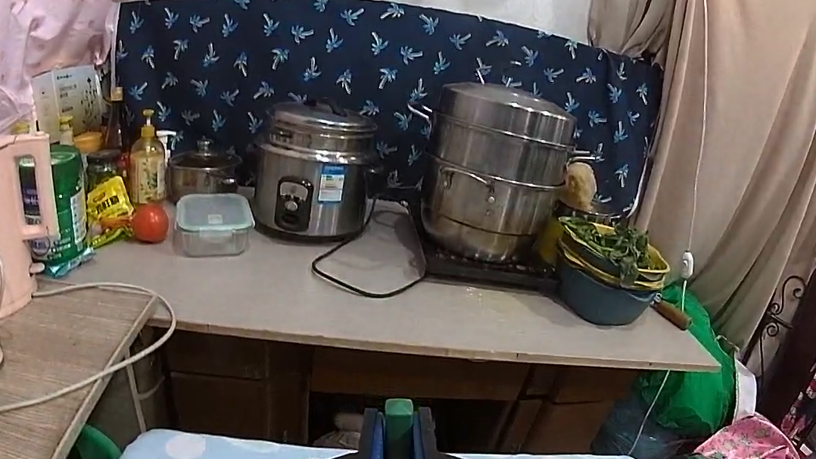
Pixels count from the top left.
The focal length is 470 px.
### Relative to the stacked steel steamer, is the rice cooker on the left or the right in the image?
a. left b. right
a. left

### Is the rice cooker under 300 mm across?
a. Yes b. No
a. Yes

